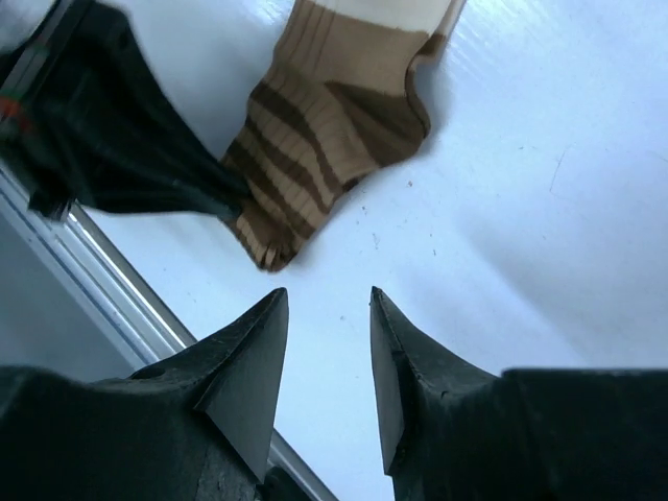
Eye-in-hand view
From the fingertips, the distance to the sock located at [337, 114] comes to 4.3 inches.
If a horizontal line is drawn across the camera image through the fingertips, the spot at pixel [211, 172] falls above it.
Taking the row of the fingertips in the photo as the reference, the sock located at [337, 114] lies above it.
